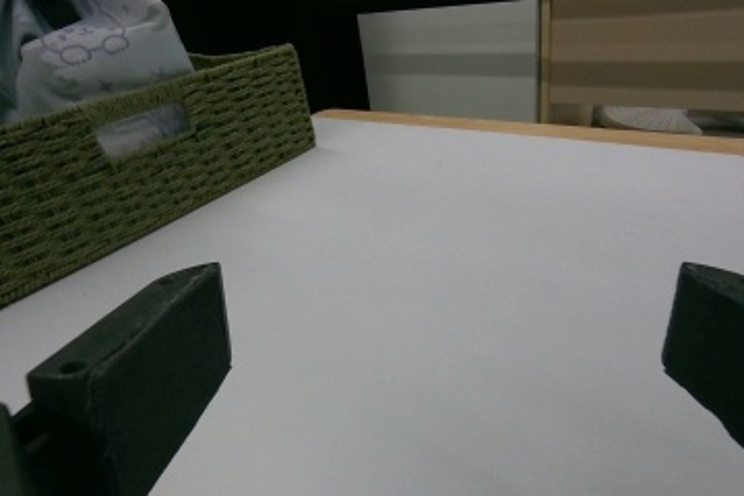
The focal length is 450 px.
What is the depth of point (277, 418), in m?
0.219
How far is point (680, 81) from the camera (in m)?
1.262
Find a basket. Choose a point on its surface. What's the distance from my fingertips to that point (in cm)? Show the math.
Where the fingertips would meet: at (439, 273), depth ≈ 11.2 cm
Basket: at (65, 201), depth ≈ 35.9 cm
Ahead = object depth - fingertip depth = 35.9 - 11.2 = 24.7 cm
Right of the fingertips ≈ -28.2 cm
Down from the fingertips ≈ -4.4 cm
Straight-line distance = sqrt(ahead^2 + right^2 + down^2) = sqrt(24.7^2 + (-28.2)^2 + (-4.4)^2) = 37.7 cm
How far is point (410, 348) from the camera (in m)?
0.247
